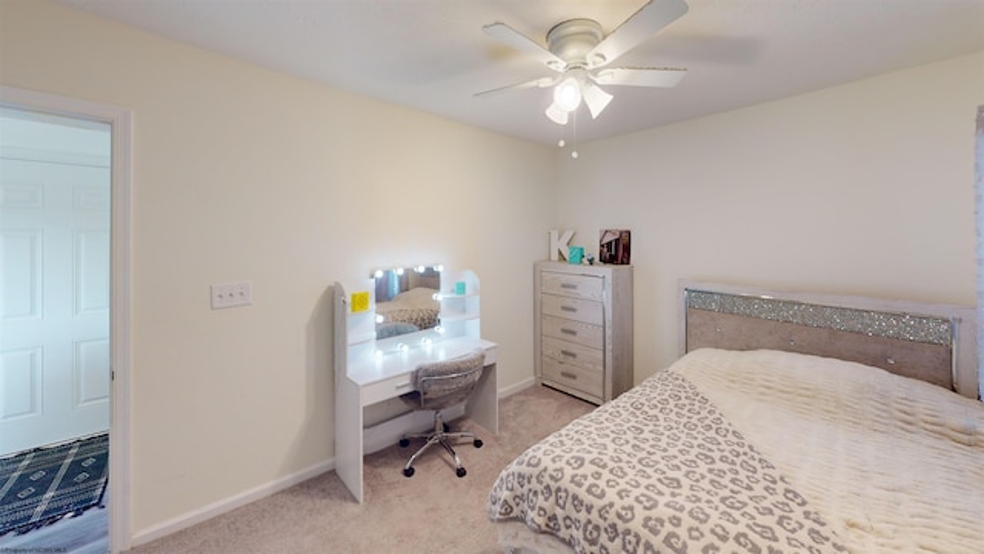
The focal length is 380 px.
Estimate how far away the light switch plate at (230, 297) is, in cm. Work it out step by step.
Endpoints: (210, 297), (251, 293)
Actual size: about 22.5 cm
Apparent size = sqrt((251 - 210)^2 + (297 - 293)^2) = 41 px
Distance from the camera = focal length * actual size / apparent size = 380 * 22.5 / 41 = 208.5 cm
